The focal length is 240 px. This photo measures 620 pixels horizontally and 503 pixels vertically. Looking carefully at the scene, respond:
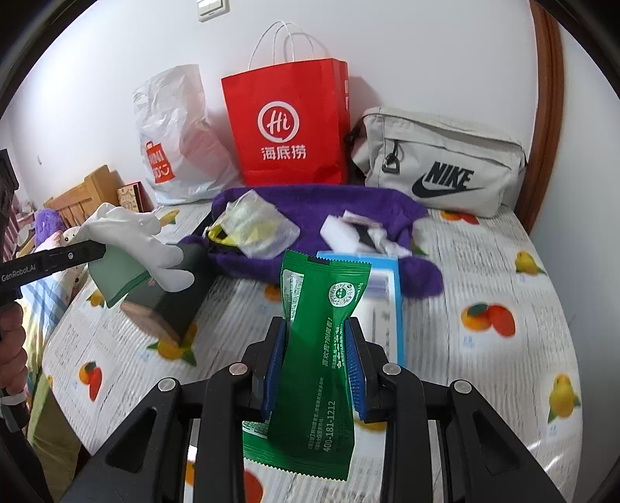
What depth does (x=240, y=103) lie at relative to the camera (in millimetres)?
376

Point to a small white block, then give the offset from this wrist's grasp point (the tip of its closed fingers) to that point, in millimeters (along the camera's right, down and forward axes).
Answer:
[341,232], offset (32, -74, 166)

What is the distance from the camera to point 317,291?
0.442ft

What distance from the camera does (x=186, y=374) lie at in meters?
0.22

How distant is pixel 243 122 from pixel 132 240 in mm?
370

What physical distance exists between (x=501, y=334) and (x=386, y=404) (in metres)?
0.25

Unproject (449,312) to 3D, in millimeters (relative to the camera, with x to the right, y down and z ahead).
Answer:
(162, 59, 251)

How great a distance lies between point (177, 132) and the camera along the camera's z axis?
0.36m

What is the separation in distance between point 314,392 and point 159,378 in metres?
0.23

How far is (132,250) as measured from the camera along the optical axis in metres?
0.15

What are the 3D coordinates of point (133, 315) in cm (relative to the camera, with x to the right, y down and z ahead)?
(-21.8, 6.4, 22.0)

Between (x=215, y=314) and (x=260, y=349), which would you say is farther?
(x=215, y=314)

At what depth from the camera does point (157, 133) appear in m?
0.36

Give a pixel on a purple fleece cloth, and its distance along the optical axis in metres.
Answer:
(349,205), 0.422 metres

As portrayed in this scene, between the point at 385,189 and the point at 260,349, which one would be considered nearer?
the point at 260,349

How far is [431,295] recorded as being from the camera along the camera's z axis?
0.891 feet

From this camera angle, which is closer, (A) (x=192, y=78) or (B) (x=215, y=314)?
(B) (x=215, y=314)

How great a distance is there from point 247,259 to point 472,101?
0.57m

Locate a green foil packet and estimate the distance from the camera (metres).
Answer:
[318, 368], 0.108 metres

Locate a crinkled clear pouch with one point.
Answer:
(260, 224)

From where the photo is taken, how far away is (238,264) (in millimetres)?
295
